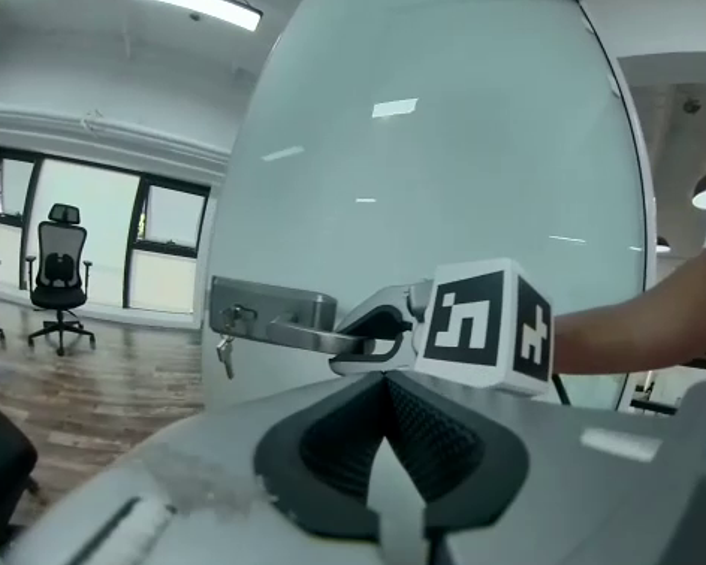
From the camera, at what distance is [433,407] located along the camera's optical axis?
0.08m

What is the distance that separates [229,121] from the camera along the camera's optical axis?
6.798ft

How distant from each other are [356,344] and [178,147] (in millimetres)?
2829

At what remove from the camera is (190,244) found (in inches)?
95.24

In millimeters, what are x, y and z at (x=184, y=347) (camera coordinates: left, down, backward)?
(1649, 672, -1964)

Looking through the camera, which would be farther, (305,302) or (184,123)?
(184,123)

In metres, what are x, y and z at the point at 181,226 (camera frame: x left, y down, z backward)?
(2.063, -0.612, -2.327)

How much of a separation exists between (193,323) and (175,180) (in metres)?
1.69

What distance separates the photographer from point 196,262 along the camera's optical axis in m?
2.36

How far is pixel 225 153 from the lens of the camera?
206.8cm

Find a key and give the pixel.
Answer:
[222, 356]

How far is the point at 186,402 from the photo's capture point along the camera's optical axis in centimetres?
132.2

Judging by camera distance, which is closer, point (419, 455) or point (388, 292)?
point (419, 455)

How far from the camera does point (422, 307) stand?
0.18 metres

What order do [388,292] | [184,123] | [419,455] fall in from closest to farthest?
[419,455] < [388,292] < [184,123]

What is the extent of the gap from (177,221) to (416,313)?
3.10 meters

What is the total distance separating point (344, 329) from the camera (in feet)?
0.80

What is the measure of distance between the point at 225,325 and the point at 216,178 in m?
2.75
